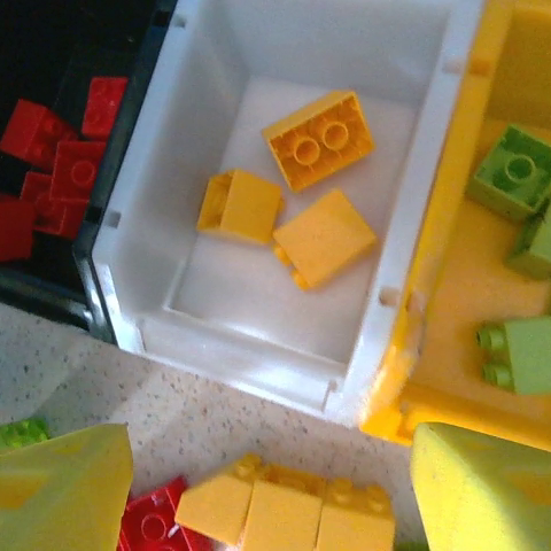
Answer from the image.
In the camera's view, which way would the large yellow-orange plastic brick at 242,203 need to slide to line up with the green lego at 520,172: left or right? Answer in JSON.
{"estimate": "right"}

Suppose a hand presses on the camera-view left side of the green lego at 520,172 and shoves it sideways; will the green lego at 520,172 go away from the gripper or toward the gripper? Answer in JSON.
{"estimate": "away from the gripper"}

